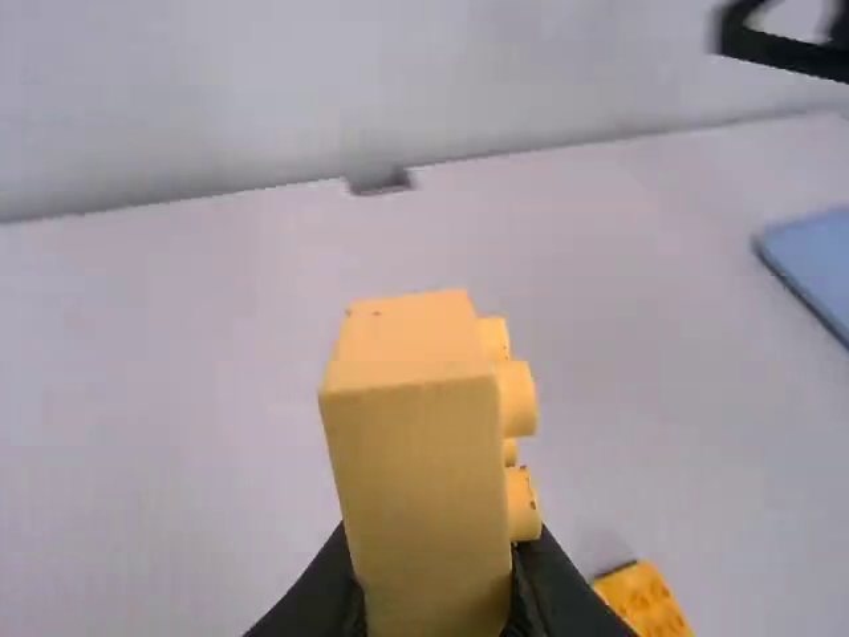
Expressed in the hand's own frame, the displacement to the block near 417,401 is 0.00 m to the left, 0.04 m up and 0.03 m back.
